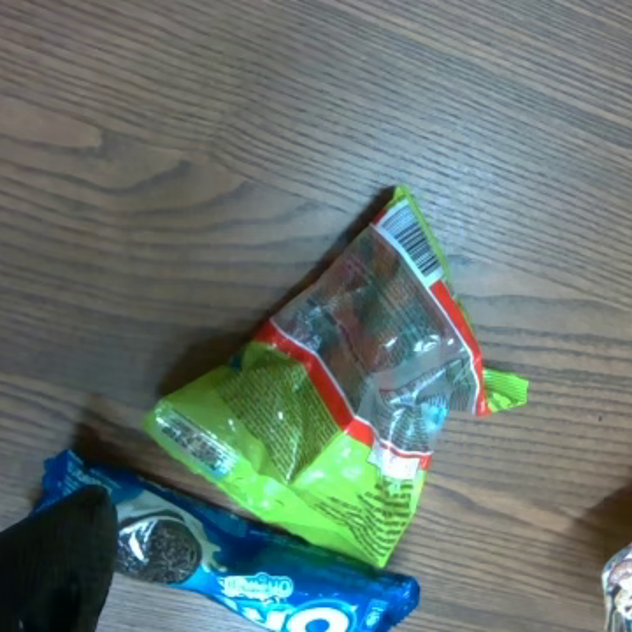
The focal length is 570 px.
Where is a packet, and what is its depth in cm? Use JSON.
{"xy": [295, 587], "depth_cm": 27.1}
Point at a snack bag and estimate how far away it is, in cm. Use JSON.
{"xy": [306, 423], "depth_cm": 26.2}
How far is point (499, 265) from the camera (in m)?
0.302
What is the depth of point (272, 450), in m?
0.258
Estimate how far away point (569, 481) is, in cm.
33.1
